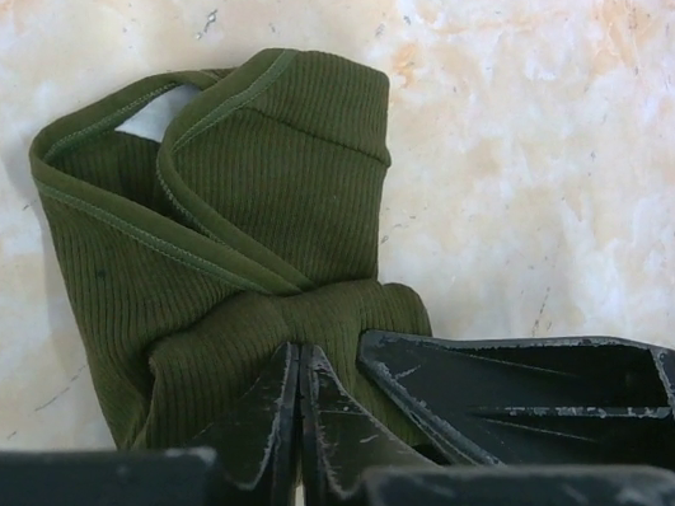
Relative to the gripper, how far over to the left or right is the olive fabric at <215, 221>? 0.9 in to the left
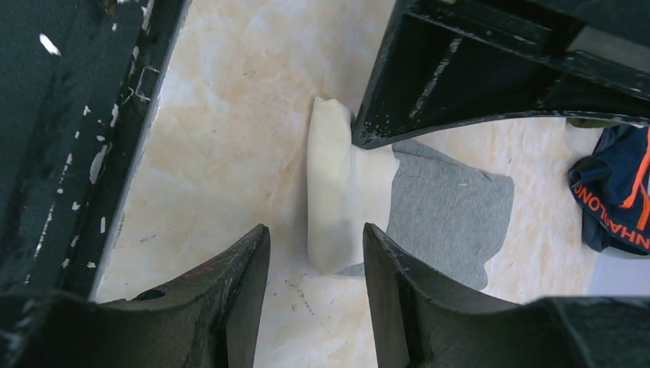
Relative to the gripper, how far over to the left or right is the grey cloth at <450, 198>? 3.6 in to the right
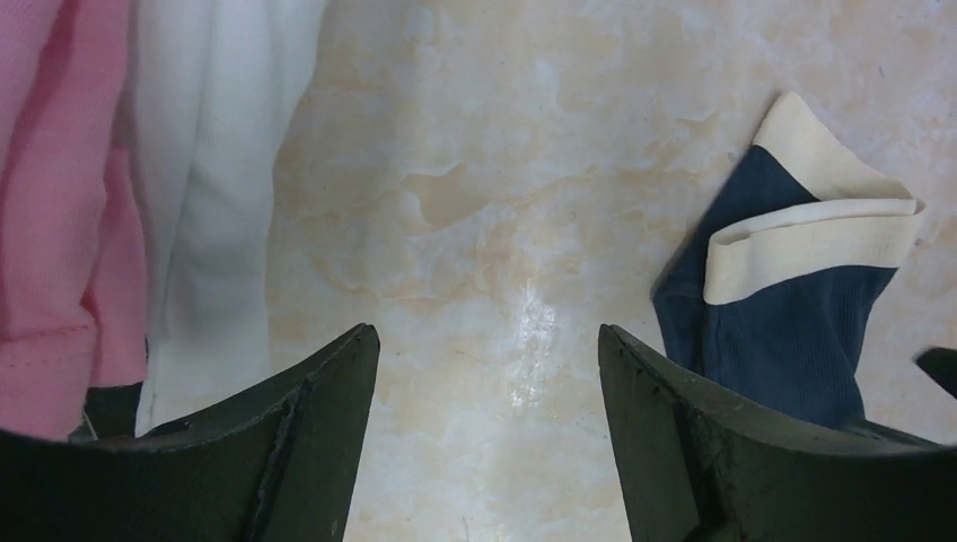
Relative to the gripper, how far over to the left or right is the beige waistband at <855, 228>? 8.6 in to the right
